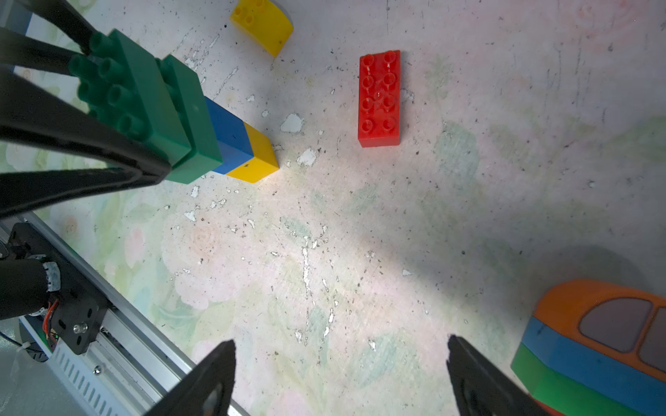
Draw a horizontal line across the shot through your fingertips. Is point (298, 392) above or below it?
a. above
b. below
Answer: b
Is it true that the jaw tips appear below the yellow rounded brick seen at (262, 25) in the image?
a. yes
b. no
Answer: a
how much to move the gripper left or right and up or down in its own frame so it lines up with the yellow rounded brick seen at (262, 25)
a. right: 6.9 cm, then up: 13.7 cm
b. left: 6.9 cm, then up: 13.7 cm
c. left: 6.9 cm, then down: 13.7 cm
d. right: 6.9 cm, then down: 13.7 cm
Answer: b
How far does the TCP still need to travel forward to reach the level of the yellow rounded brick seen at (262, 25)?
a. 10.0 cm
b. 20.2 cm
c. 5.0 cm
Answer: b
